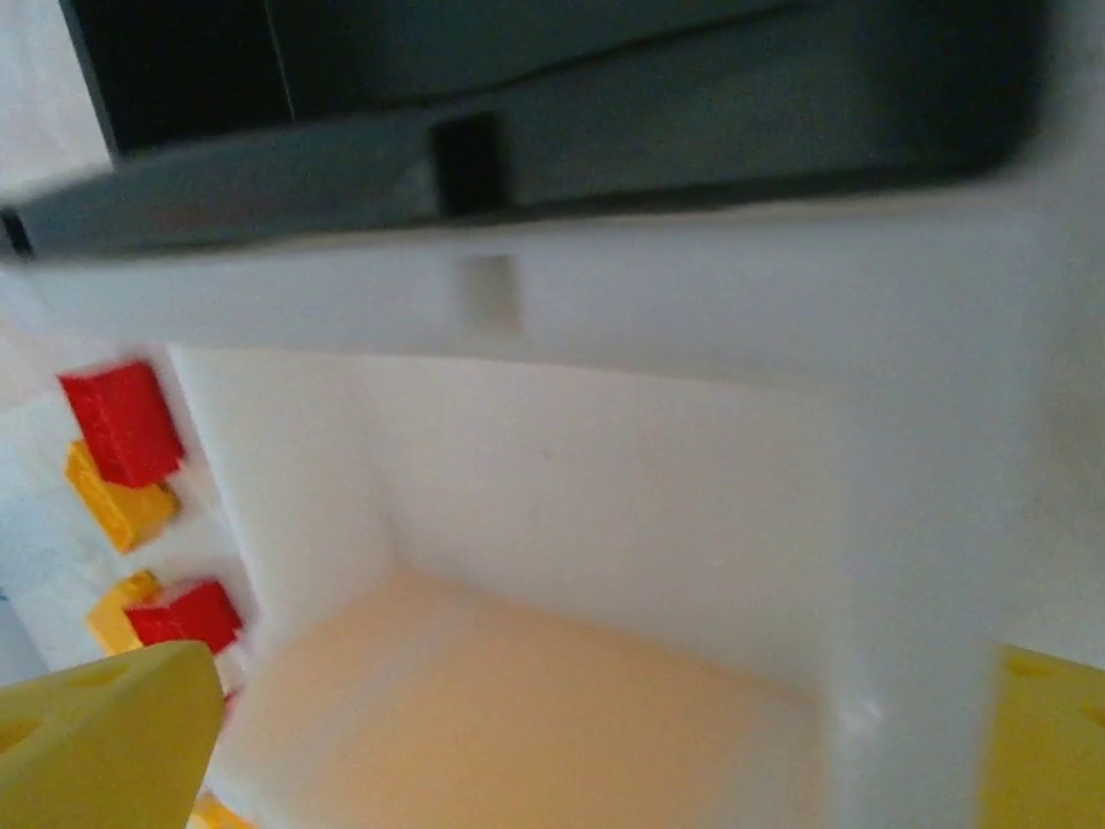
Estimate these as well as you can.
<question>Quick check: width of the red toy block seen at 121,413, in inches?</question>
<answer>1.5 inches</answer>
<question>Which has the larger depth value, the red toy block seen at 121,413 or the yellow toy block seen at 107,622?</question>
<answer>the yellow toy block</answer>
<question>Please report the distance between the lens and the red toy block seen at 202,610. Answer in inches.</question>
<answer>11.9 inches</answer>
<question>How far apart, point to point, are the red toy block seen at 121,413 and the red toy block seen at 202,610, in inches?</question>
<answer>3.7 inches</answer>
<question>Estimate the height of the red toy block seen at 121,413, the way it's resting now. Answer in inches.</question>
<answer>0.8 inches</answer>
